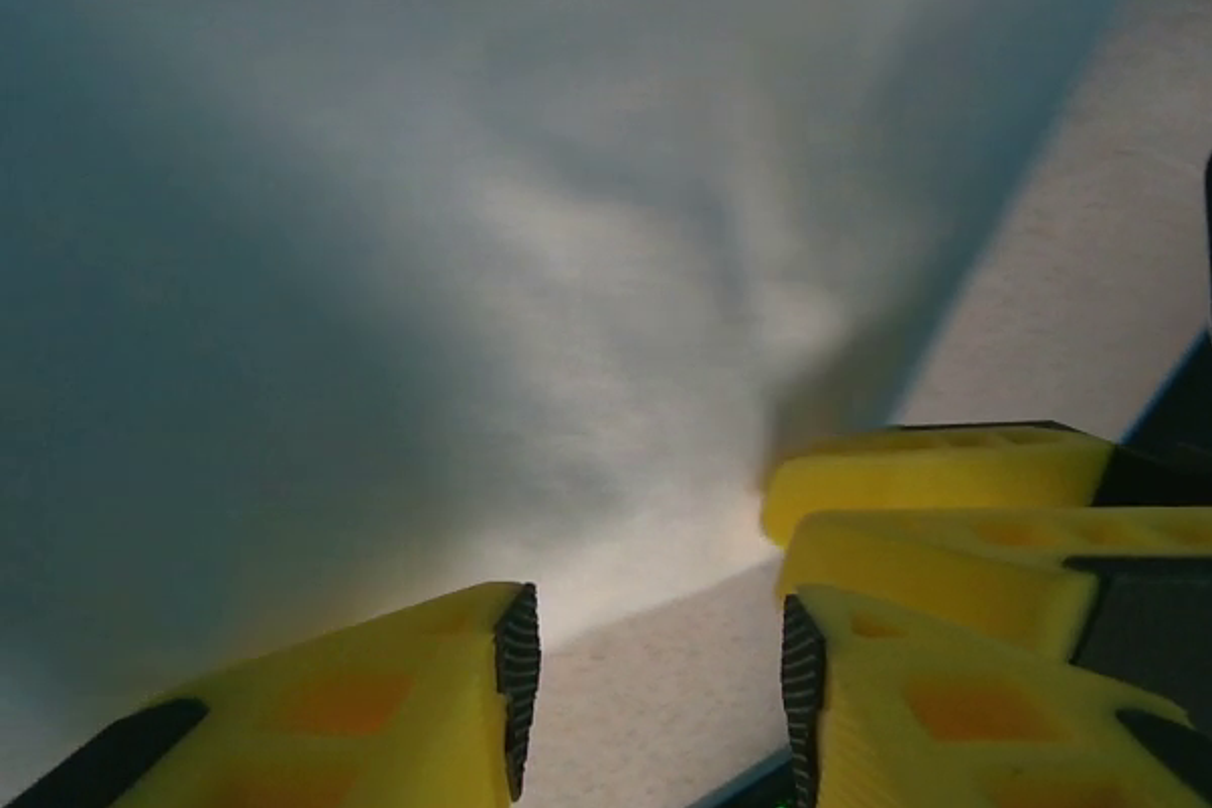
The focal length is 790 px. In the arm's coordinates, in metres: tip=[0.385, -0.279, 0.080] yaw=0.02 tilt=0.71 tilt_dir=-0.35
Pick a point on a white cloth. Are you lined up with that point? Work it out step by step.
White cloth: at (506, 215)
Going straight down, the gripper lands at: (421, 345)
Gap right in the picture ~ 0.018 m
Gap up in the picture ~ 0.019 m
Picture right, in the arm's axes = (cos(yaw), sin(yaw)) = (cos(0.02), sin(0.02)) = (1.000, 0.020)
Picture up, in the arm's axes = (-sin(yaw), cos(yaw)) = (-0.020, 1.000)
Move = gap right * picture right + gap up * picture up = 0.018 * (1.000, 0.020) + 0.019 * (-0.020, 1.000) = (0.018, 0.019) m
New position = tip + move = (0.385, -0.279) + (0.018, 0.019) = (0.403, -0.260) m
Distance to move = sqrt(0.018**2 + 0.019**2) = 0.026 m
Lined up (within 0.02 m)? 0.026 >= 0.02, so no
